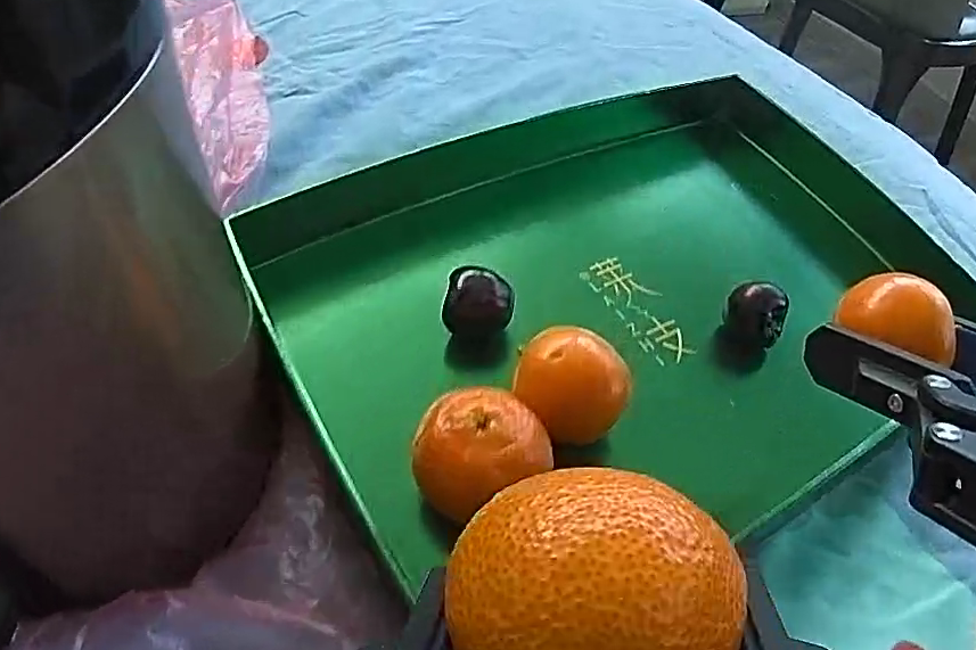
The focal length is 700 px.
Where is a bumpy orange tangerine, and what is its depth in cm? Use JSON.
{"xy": [596, 593], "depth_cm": 8.5}
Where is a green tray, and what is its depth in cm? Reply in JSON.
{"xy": [378, 229], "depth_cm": 30.6}
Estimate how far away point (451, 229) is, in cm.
31.3
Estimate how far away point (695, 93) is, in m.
0.374
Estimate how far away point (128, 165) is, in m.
0.123
